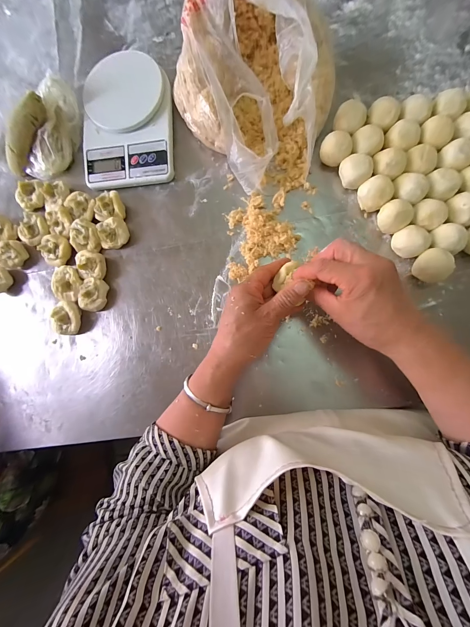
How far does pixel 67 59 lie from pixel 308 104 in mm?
461

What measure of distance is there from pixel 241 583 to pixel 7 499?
21.48 inches

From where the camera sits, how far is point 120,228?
1.365 ft

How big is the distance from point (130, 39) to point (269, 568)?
75.0cm

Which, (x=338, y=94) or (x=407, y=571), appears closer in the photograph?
(x=407, y=571)

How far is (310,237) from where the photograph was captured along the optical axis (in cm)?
40.2

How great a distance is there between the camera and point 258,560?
17.1 cm

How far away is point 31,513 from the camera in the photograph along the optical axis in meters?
0.51

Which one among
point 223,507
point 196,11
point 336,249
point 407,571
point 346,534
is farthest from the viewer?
point 196,11

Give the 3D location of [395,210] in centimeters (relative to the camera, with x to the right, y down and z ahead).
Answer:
(21.7, -13.9, 34.9)

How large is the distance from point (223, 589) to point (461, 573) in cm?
14.4

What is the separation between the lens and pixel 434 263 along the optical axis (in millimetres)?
334

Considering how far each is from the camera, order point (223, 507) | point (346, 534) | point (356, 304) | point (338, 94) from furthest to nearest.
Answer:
point (338, 94) → point (356, 304) → point (223, 507) → point (346, 534)

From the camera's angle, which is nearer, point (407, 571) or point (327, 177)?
point (407, 571)

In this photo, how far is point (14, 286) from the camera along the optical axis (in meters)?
0.45

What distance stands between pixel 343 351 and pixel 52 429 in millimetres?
495

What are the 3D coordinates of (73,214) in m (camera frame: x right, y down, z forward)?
(-0.268, -0.164, 0.430)

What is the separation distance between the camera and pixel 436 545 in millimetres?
170

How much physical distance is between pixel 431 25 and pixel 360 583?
0.71 meters

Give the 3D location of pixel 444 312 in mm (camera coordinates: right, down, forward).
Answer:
(295, -2, 363)

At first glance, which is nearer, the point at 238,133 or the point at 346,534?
the point at 346,534

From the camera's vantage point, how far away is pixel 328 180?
1.318ft

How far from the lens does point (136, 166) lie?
0.43 meters
